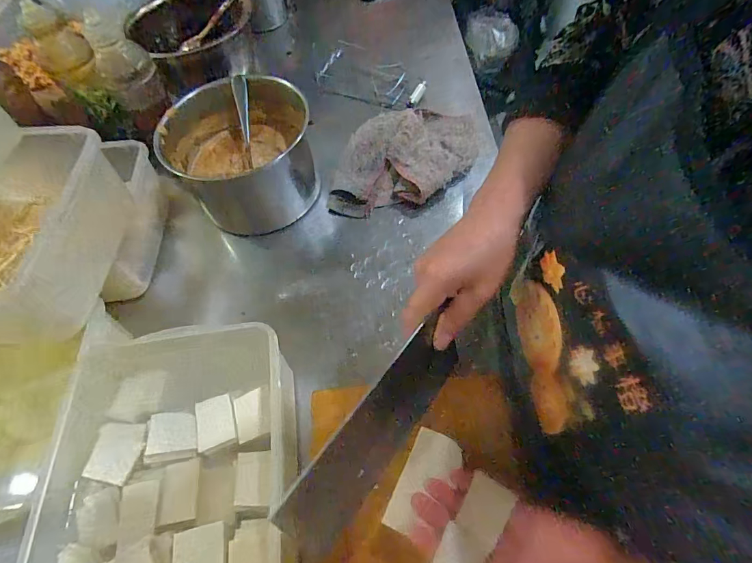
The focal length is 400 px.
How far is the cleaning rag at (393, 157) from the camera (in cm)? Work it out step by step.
Opposite edges: (333, 177), (479, 144)
Real span ≈ 22.2 cm
Span in pixels = √((479 − 333)² + (177 − 144)²) = 150 px
Depth = focal length × real span / span in pixels = 400 × 22.2 / 150 = 59.2 cm
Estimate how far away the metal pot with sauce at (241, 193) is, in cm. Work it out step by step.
Opposite edges: (154, 154), (313, 155)
Real span ≈ 22.2 cm
Span in pixels = √((313 − 154)² + (155 − 154)²) = 159 px
Depth = focal length × real span / span in pixels = 400 × 22.2 / 159 = 55.8 cm
